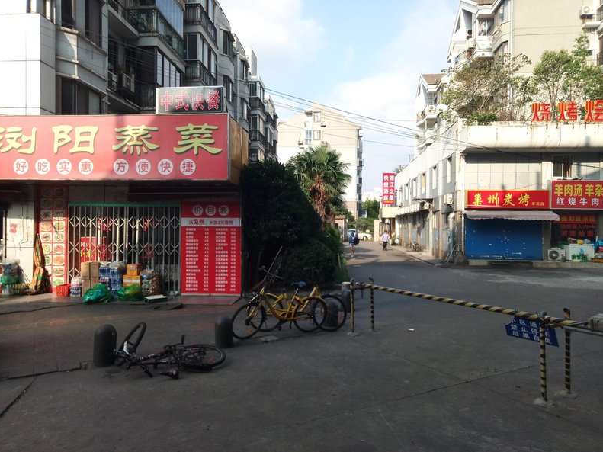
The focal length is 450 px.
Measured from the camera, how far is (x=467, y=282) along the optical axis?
664 inches

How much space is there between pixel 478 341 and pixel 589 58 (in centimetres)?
3023

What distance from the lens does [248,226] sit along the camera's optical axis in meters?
12.4

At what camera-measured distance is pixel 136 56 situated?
62.4ft

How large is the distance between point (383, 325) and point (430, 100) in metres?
43.2

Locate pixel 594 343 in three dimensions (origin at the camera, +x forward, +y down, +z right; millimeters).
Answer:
(7704, 1999, 4985)

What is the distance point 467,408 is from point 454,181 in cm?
2267

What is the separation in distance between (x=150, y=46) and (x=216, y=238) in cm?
1132

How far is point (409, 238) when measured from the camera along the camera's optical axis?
138ft

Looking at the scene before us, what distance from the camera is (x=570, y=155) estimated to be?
2438cm

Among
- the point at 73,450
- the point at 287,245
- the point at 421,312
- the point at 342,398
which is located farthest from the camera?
the point at 287,245

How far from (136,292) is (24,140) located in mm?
4459

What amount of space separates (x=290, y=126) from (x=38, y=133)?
203 ft

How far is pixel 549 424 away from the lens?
4.45m

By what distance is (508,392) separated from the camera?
534cm

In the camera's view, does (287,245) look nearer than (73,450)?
No

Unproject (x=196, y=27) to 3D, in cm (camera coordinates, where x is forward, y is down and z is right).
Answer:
(2402, -1054, -559)

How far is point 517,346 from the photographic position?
743cm

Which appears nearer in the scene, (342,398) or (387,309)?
(342,398)

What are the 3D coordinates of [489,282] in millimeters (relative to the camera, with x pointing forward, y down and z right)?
(16861, 2104, 7022)

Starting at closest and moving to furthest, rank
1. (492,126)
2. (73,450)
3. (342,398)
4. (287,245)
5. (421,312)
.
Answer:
(73,450) → (342,398) → (421,312) → (287,245) → (492,126)

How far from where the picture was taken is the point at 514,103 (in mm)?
25796

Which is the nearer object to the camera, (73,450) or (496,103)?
(73,450)
